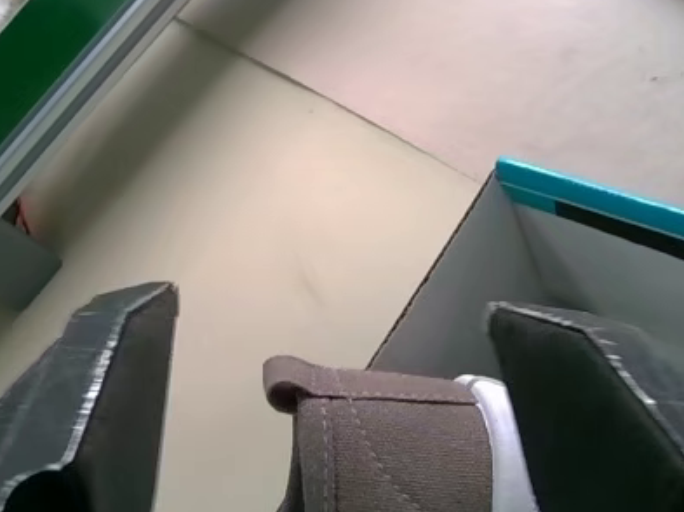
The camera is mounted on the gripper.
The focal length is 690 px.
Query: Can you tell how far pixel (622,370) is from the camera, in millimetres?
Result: around 74 millimetres
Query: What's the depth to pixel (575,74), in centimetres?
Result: around 31.2 centimetres
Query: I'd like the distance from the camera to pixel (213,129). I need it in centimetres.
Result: around 38.8 centimetres
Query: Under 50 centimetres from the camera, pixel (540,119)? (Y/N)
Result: Y
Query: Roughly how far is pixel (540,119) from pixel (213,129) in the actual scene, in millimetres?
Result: around 177 millimetres
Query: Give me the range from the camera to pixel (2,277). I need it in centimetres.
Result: around 36.8 centimetres
